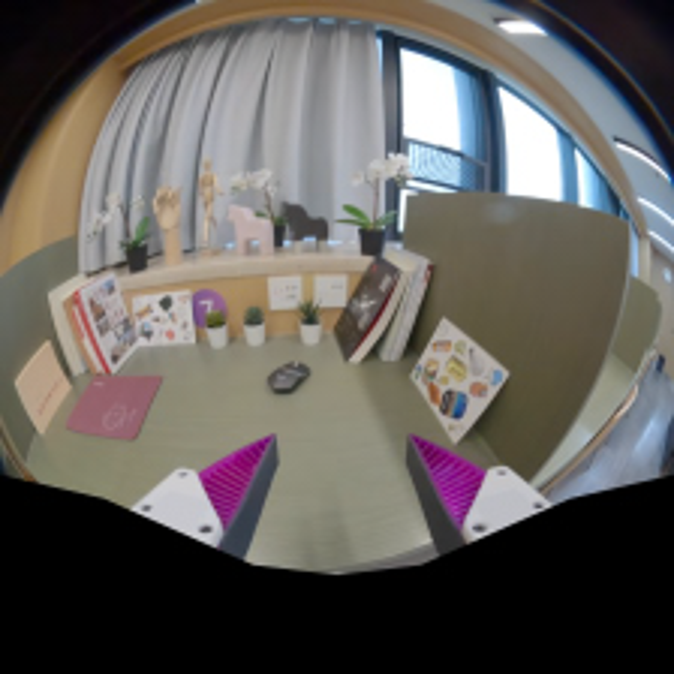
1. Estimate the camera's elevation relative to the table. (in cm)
33.4
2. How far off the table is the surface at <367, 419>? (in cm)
0.0
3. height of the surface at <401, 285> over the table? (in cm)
18.7
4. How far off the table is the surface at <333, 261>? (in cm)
20.0
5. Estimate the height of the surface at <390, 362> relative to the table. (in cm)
0.0
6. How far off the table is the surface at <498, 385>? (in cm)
11.6
